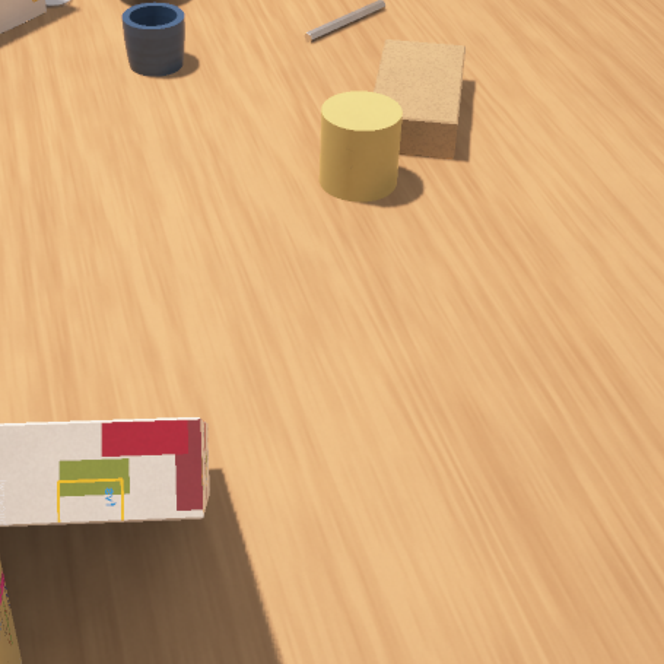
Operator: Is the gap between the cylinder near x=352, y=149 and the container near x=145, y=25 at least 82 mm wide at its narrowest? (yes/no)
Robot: Yes
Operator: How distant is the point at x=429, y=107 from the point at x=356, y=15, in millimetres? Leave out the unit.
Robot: 133
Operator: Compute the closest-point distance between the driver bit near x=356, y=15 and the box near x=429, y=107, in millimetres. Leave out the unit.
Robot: 48
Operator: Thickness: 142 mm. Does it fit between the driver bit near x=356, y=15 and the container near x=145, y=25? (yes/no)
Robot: No
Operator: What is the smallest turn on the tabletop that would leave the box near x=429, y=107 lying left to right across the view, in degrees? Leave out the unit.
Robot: 82
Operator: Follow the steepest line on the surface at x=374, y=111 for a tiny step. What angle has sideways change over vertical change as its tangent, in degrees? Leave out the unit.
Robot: 90
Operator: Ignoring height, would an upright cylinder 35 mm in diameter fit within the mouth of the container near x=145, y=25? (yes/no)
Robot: No
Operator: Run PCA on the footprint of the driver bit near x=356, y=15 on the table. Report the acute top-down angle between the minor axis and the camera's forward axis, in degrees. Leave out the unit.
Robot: 47
